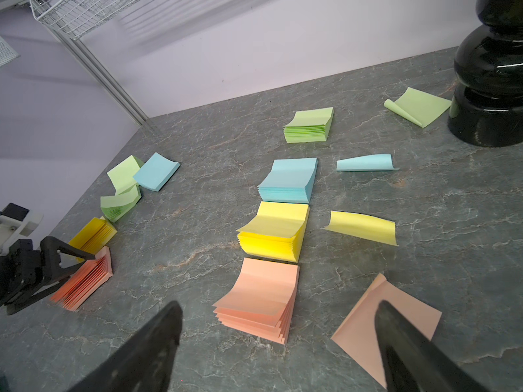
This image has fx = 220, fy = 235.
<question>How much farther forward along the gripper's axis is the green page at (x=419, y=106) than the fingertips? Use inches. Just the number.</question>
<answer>12.1</answer>
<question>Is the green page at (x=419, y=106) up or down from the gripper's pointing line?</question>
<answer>up</answer>
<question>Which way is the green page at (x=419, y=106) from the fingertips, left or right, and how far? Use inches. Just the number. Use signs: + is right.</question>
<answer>8.9</answer>
